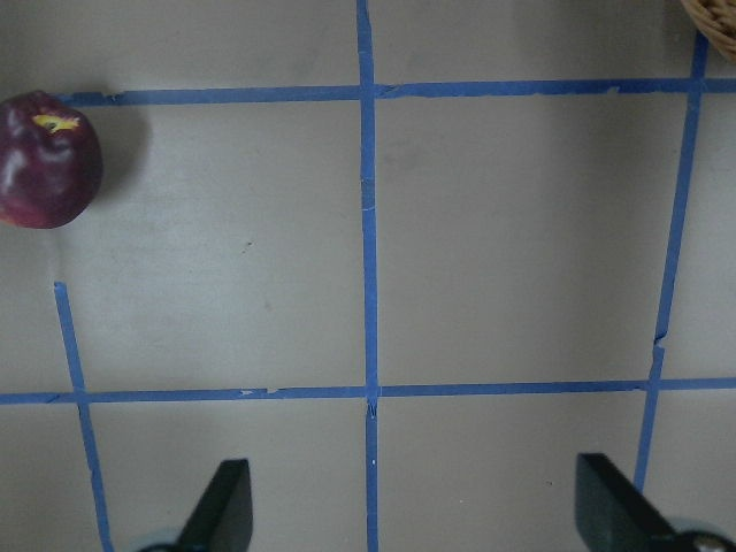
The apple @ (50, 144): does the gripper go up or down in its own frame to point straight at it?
up
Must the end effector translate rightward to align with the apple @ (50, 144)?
nope
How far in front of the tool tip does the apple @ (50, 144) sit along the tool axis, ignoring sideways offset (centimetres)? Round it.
19
